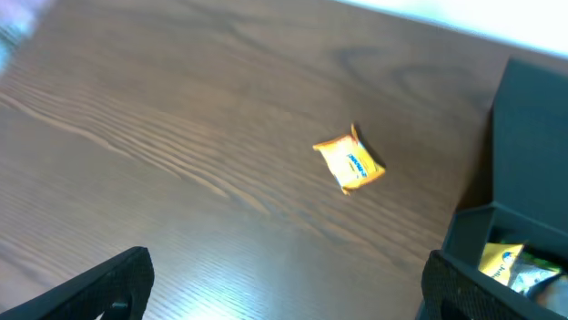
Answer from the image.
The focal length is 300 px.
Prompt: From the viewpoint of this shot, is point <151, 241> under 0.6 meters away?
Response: yes

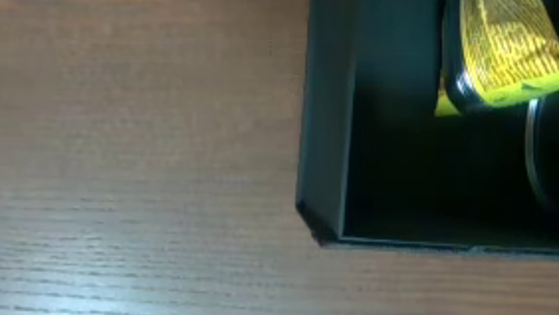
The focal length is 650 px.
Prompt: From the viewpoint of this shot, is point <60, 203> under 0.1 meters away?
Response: no

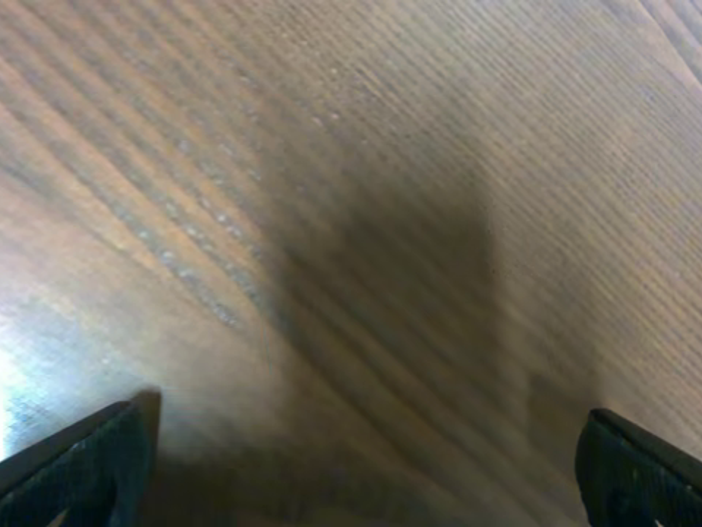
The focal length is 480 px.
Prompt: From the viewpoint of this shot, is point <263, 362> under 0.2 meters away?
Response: yes

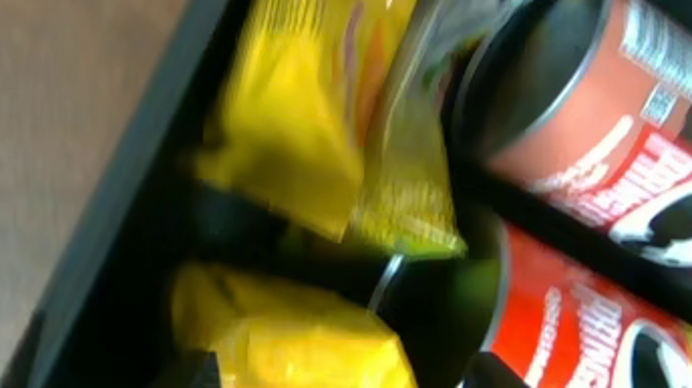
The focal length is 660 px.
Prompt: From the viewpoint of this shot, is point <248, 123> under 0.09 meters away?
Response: no

